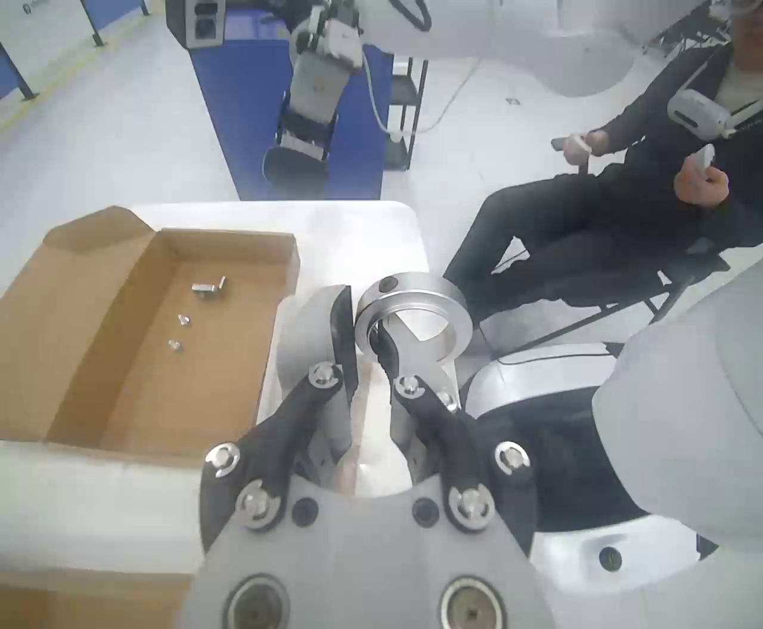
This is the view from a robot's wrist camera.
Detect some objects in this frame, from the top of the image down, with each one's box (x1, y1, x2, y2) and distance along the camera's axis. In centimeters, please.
- open cardboard box: [0, 207, 299, 466]; 36.1 cm
- black folding chair: [511, 239, 730, 353]; 83.0 cm
- small metal block: [412, 497, 439, 528]; 6.1 cm
- small metal block: [291, 498, 319, 528]; 6.1 cm

